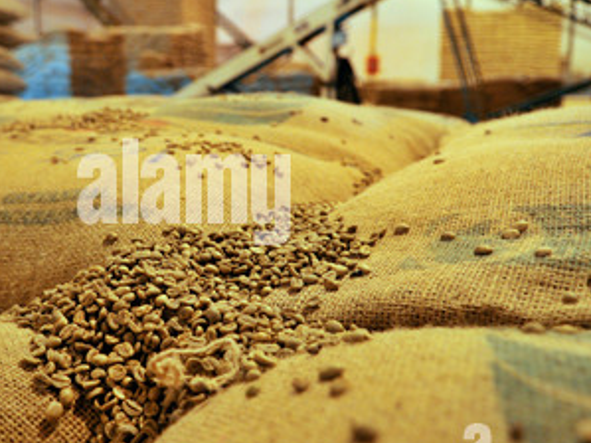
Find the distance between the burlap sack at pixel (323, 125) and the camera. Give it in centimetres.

174.8 centimetres

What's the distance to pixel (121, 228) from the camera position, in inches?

49.3 inches

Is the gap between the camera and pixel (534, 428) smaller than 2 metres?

yep

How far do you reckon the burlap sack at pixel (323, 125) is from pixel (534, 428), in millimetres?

996 millimetres

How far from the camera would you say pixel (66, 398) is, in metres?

1.024 metres

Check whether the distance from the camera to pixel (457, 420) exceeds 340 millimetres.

yep

